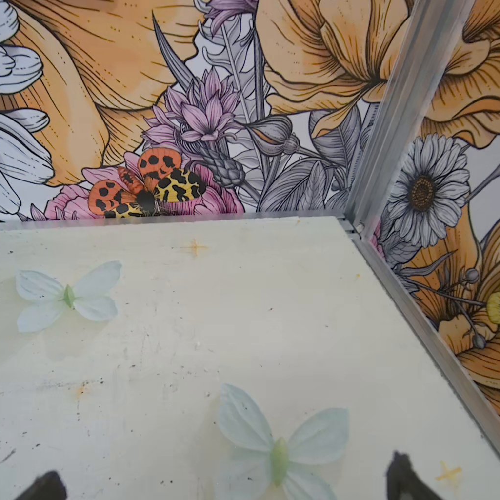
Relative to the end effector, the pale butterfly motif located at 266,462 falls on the right.
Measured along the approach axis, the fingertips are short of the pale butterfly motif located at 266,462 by 3.8 inches.
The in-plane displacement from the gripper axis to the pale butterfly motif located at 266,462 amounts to 1.2 inches to the right and 4.5 inches down.
